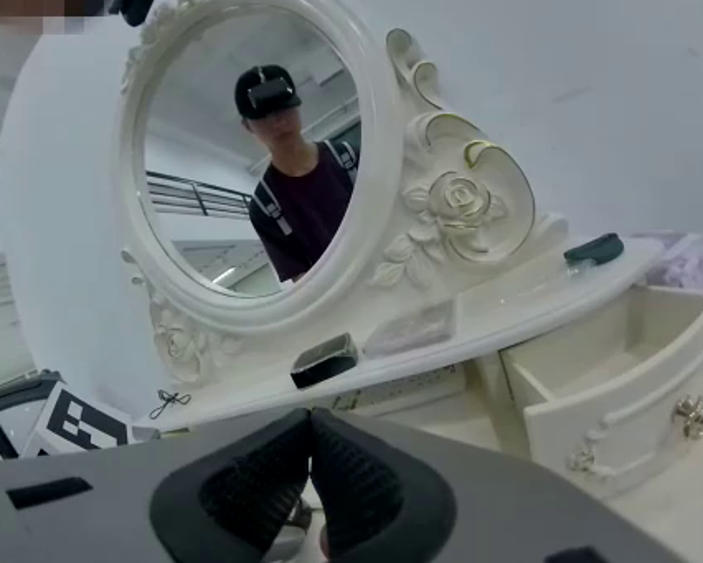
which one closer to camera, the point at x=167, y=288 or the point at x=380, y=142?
the point at x=380, y=142

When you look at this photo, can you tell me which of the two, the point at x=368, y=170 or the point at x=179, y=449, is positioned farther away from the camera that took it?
the point at x=368, y=170

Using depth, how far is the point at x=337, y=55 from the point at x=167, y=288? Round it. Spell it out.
forty-seven centimetres

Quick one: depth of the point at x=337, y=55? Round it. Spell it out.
twenty-nine centimetres

